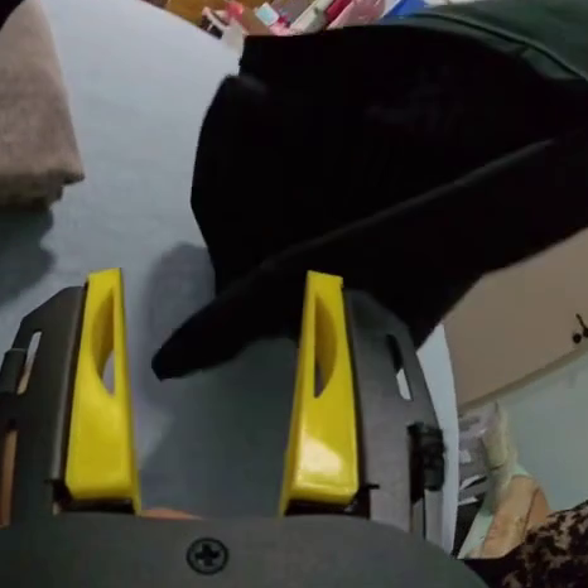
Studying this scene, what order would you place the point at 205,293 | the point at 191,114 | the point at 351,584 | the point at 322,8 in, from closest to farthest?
1. the point at 351,584
2. the point at 205,293
3. the point at 191,114
4. the point at 322,8

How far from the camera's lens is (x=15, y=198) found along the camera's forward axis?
0.199 metres

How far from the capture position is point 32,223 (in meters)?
0.241

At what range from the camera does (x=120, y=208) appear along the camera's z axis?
0.314 meters

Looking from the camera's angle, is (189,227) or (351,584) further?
(189,227)

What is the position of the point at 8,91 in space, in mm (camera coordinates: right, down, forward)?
(-188, -142, 165)

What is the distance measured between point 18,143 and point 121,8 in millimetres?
743

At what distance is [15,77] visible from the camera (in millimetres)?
170

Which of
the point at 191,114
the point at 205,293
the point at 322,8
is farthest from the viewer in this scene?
the point at 322,8

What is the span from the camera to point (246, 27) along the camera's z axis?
2120 millimetres

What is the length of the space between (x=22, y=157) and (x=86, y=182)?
0.129 m

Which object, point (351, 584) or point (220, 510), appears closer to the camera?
point (351, 584)

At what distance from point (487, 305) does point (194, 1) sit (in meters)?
3.355

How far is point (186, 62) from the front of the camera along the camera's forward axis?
1.980ft

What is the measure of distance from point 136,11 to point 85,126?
0.581 meters

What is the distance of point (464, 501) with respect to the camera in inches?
63.02

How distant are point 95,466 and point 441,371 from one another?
0.625 m

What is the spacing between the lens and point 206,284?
340 millimetres

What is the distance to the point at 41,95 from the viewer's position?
0.626ft

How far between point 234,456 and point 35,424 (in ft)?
0.771

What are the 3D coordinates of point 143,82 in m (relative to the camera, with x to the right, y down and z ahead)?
(-0.222, -0.336, 0.464)

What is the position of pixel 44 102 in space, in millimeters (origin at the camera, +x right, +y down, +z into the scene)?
(-176, -143, 194)

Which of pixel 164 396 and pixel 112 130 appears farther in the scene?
pixel 112 130
